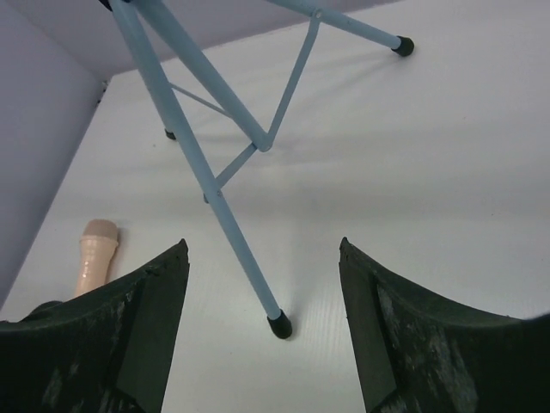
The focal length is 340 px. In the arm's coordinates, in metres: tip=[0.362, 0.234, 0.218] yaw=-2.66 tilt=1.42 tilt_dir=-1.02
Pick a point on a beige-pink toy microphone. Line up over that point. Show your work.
Beige-pink toy microphone: at (100, 237)
Where the gripper would land: (367, 329)
Error right in the picture ≈ -0.333 m
Error up in the picture ≈ 0.142 m
Picture right, in the arm's axes = (cos(yaw), sin(yaw)) = (cos(-2.66), sin(-2.66)) = (-0.886, -0.463)
Picture up, in the arm's axes = (-sin(yaw), cos(yaw)) = (0.463, -0.886)
Move = error right × picture right + error up × picture up = -0.333 × (-0.886, -0.463) + 0.142 × (0.463, -0.886) = (0.361, 0.028) m
New position = tip + move = (0.362, 0.234) + (0.361, 0.028) = (0.723, 0.262) m
Length of the move = √(0.361² + 0.028²) = 0.362 m
Lined up to begin with (within 0.02 m)? 0.362 ≥ 0.02, so no
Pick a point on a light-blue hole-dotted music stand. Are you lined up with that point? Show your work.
Light-blue hole-dotted music stand: at (155, 13)
Where the gripper would land: (367, 329)
Error right in the picture ≈ -0.069 m
Error up in the picture ≈ 0.183 m
Picture right, in the arm's axes = (cos(yaw), sin(yaw)) = (cos(-2.66), sin(-2.66)) = (-0.886, -0.463)
Picture up, in the arm's axes = (-sin(yaw), cos(yaw)) = (0.463, -0.886)
Move = error right × picture right + error up × picture up = -0.069 × (-0.886, -0.463) + 0.183 × (0.463, -0.886) = (0.146, -0.130) m
New position = tip + move = (0.362, 0.234) + (0.146, -0.130) = (0.508, 0.104) m
Length of the move = √(0.146² + (-0.130)²) = 0.195 m
Lined up (within 0.02 m)? 0.195 ≥ 0.02, so no
